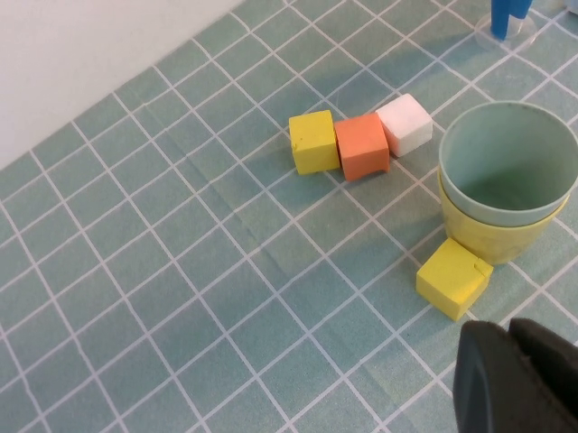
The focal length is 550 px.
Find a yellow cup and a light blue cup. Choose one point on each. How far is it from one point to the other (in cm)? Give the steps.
Yellow cup: pixel (498, 245), depth: about 35.3 cm
Light blue cup: pixel (508, 153), depth: about 37.3 cm
Gap across the image: about 6.3 cm
Depth gap = 37.3 - 35.3 = 2.0 cm
Distance = sqrt(gap across the image^2 + depth gap^2) = sqrt(6.3^2 + 2.0^2) = 6.6 cm
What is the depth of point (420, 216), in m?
0.437
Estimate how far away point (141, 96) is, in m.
0.566
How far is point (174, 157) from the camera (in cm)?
51.9
